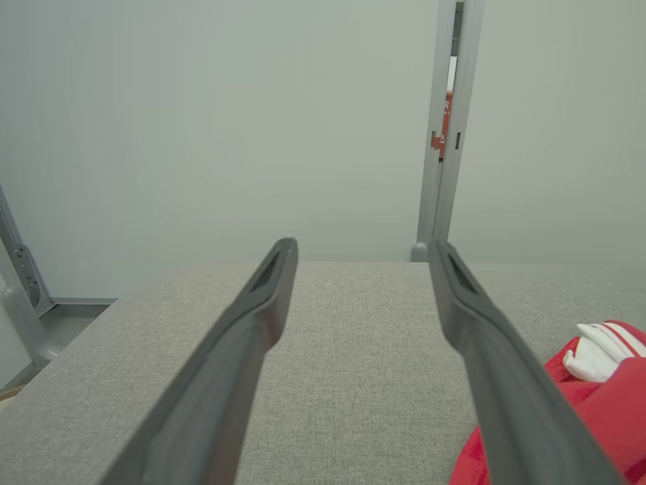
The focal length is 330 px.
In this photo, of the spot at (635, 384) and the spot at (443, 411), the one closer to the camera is the spot at (635, 384).
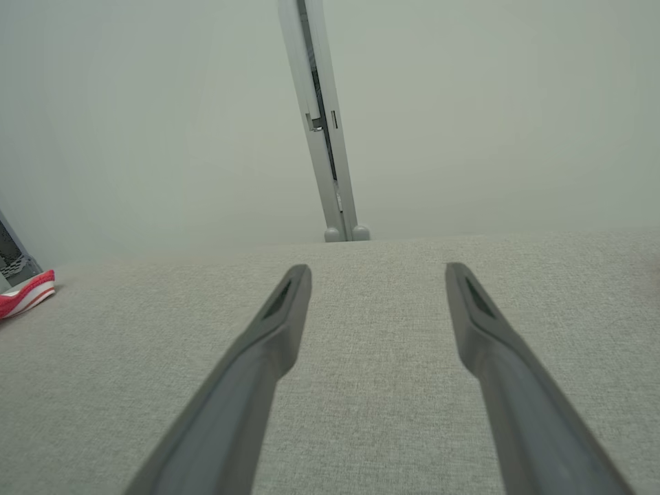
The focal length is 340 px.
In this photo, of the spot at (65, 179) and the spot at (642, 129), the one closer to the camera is the spot at (642, 129).
